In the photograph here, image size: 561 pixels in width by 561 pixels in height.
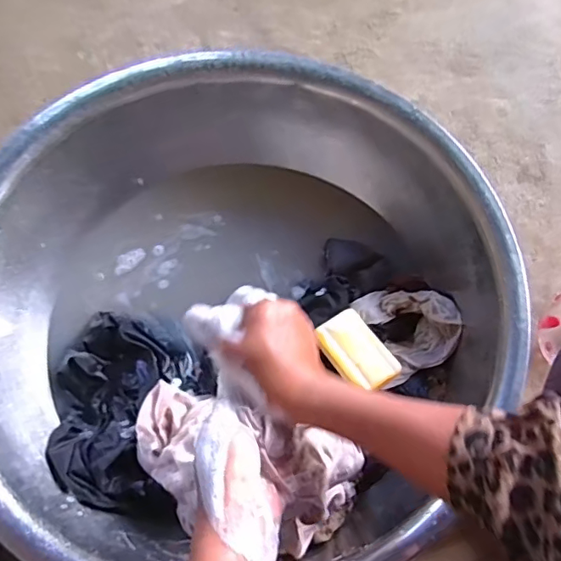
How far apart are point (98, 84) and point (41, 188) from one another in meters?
0.148

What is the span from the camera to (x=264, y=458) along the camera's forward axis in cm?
39.8

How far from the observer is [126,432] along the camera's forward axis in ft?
2.188

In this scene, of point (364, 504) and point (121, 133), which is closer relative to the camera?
point (364, 504)

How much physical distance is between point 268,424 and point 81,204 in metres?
0.501

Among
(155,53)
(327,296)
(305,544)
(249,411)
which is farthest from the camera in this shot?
(155,53)

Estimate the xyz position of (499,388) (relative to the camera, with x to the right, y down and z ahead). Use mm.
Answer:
(250, 123, 569)

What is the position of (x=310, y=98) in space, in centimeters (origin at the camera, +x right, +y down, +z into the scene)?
(4.4, -23.4, 74.1)

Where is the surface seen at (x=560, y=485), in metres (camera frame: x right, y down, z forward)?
(0.164, 0.120, 0.281)

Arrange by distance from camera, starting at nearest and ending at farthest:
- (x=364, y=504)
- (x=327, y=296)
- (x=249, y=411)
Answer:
(x=249, y=411), (x=364, y=504), (x=327, y=296)

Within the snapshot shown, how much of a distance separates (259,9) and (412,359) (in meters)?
0.730

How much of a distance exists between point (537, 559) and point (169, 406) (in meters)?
0.474

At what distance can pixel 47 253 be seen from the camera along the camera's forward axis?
768 millimetres

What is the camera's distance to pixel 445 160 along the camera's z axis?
0.672m

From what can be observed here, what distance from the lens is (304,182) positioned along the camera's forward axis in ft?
2.725

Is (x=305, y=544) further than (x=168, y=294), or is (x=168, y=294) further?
(x=168, y=294)

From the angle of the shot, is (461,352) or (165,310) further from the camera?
(165,310)

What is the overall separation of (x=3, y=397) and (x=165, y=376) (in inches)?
7.08

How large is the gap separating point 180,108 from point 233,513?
574mm

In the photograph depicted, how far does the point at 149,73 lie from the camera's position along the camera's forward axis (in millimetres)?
742

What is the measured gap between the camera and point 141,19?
1049 mm

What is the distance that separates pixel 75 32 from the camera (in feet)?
3.362

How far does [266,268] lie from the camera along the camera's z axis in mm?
779
